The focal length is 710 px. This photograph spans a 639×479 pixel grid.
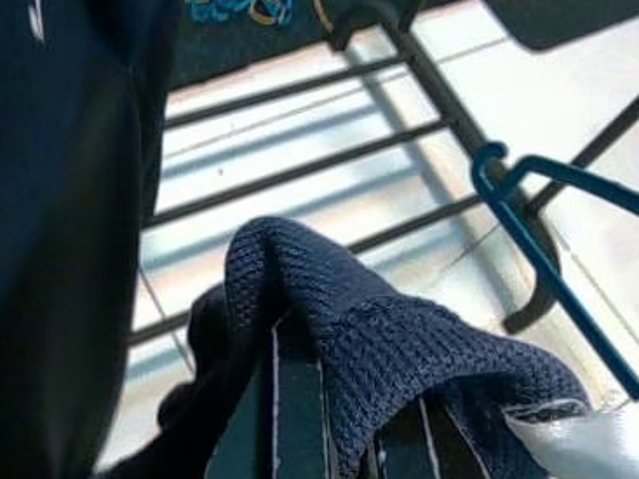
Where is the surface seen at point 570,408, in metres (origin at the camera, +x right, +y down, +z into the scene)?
(0.030, 0.020, 0.084)

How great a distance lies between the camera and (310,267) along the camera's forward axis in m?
0.098

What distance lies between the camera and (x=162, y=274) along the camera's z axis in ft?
2.819

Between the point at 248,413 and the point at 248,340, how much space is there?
3.2 centimetres

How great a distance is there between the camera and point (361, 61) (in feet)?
3.541

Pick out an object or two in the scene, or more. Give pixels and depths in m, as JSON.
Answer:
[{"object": "white label", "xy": [599, 448], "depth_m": 0.081}]

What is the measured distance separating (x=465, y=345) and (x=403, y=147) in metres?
0.969

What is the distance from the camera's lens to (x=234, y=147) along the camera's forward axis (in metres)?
0.957

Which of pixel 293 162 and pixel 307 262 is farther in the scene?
pixel 293 162

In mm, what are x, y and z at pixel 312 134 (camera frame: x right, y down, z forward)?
(-11, -150, 1000)

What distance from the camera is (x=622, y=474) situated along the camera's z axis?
0.261 ft

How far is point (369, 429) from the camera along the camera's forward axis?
7.4 cm

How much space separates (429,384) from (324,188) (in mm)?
896

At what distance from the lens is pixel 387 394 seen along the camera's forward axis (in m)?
0.076

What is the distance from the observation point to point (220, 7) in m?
1.041
